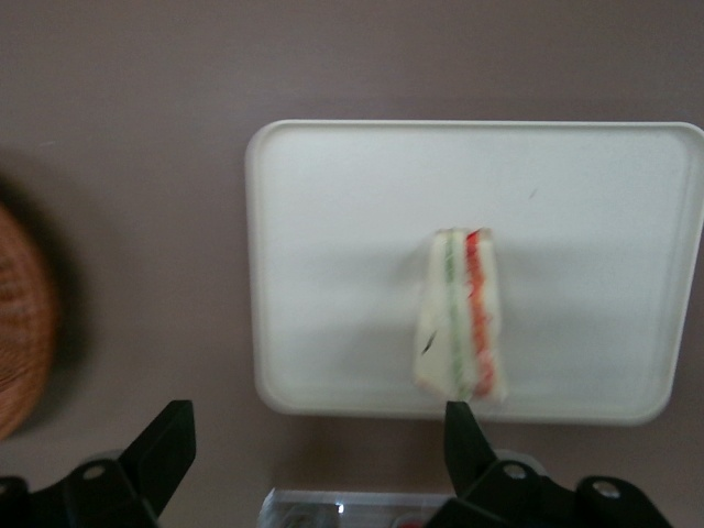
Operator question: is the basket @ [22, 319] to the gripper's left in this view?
yes
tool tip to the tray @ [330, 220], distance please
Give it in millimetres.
~226 millimetres
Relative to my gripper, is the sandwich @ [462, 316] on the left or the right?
right
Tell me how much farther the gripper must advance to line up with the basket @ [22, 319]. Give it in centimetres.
~19.7 centimetres
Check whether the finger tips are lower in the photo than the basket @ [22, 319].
yes
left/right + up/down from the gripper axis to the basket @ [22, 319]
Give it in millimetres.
269 millimetres left, 22 millimetres down
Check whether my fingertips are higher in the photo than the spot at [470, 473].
yes
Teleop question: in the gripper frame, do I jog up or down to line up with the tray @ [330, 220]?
up
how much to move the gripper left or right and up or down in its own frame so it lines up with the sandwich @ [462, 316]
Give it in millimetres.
109 millimetres right, 25 millimetres down
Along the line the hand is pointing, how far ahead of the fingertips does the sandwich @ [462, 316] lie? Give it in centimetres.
~21.4 centimetres
